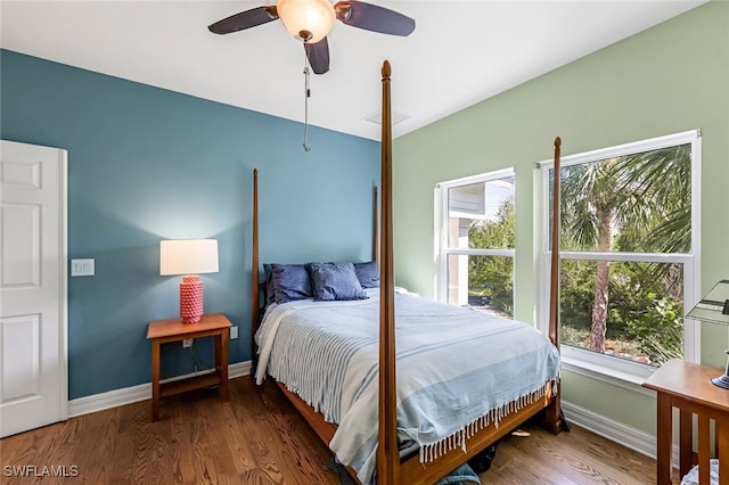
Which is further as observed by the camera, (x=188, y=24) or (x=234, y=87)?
(x=234, y=87)

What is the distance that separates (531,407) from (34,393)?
3238mm

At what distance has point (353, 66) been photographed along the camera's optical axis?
2.32 m

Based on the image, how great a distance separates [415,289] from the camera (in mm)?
3709

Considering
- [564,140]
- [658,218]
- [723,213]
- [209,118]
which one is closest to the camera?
[723,213]

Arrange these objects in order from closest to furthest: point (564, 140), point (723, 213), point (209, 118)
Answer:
point (723, 213), point (564, 140), point (209, 118)

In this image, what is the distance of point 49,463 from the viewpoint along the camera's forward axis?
1782 mm

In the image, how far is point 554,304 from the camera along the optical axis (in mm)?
2100

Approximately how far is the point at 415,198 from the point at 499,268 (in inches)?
50.3

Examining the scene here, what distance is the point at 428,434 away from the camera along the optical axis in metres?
1.33

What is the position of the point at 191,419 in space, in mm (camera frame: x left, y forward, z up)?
(1228, 2244, -1260)

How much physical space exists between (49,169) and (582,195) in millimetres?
3812

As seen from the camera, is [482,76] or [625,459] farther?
[482,76]

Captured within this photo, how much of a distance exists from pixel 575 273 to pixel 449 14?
1975mm

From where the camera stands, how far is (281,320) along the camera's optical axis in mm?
2434

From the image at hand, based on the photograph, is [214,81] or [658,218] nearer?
[658,218]

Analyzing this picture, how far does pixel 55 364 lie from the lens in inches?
86.1

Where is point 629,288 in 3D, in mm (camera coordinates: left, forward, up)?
(-1773, 2111, -309)

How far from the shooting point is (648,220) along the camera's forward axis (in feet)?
6.63

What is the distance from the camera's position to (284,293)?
281 centimetres

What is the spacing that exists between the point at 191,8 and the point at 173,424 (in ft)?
8.63

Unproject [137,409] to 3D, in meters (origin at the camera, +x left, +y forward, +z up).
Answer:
(1.73, 2.40, -1.27)

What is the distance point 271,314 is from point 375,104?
6.96ft
